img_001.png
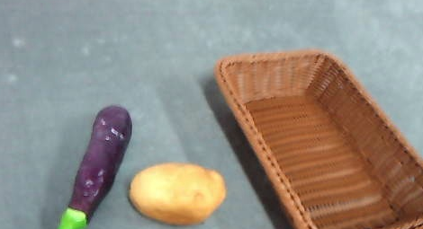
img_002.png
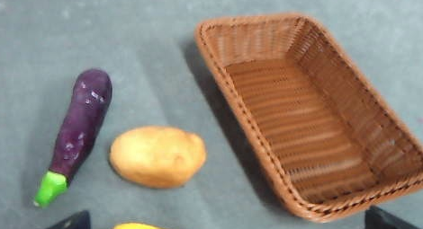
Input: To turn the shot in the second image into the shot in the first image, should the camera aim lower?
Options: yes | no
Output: no
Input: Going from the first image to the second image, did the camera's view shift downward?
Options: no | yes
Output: yes
